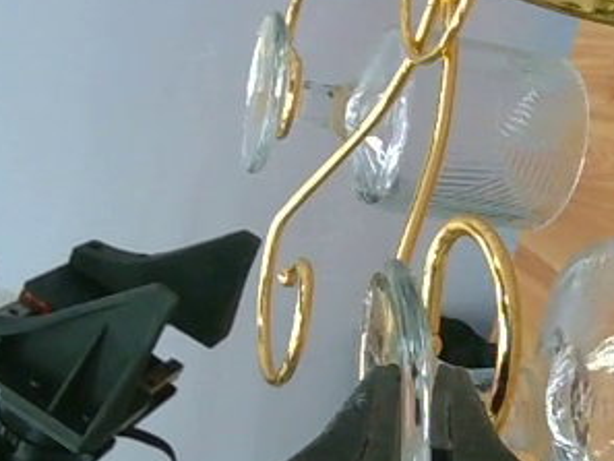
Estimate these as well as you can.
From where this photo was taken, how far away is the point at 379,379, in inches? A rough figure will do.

About 5 inches from the camera.

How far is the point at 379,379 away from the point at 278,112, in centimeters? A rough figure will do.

That's roughly 19 centimeters.

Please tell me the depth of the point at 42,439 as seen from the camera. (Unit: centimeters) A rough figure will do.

Depth: 49 centimeters.

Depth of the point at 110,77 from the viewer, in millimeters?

The depth is 813 millimeters.

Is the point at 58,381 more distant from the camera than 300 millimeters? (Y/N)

Y.

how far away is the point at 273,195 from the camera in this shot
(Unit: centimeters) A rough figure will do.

Maybe 86 centimeters.

